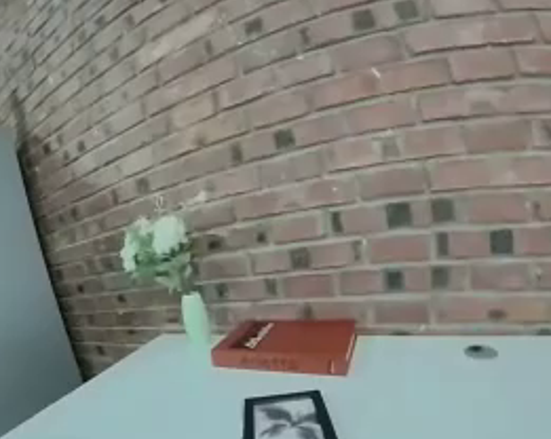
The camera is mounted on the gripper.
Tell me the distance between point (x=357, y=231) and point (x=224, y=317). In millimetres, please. approx. 358 millimetres
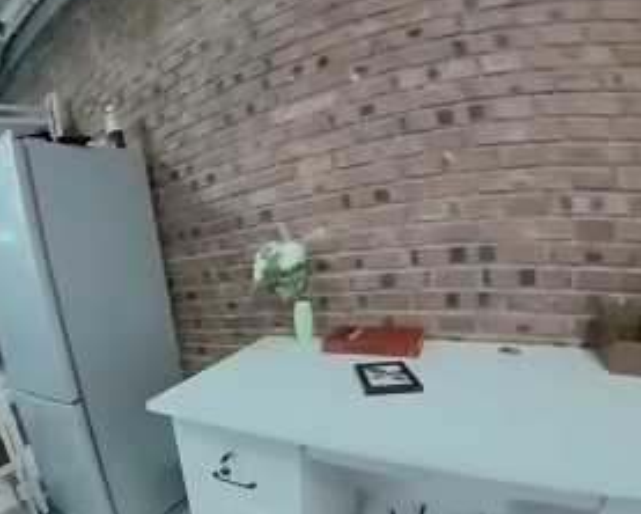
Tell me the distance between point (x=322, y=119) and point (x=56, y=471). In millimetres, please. approx. 1549 millimetres
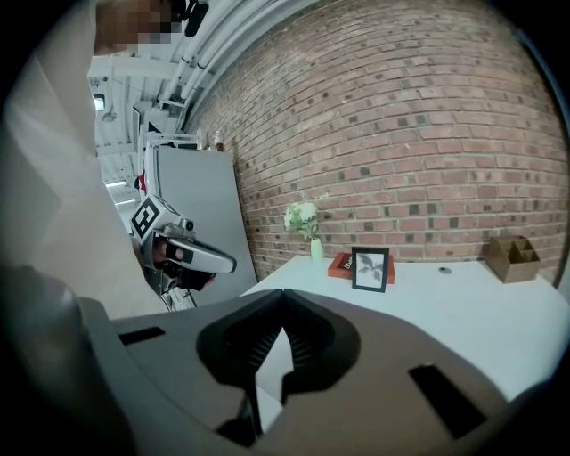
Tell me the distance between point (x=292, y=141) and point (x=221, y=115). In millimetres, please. approx. 886 millimetres
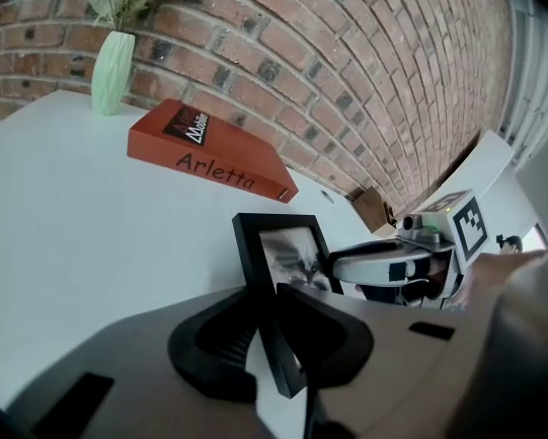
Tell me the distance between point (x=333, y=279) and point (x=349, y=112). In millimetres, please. approx. 401 millimetres
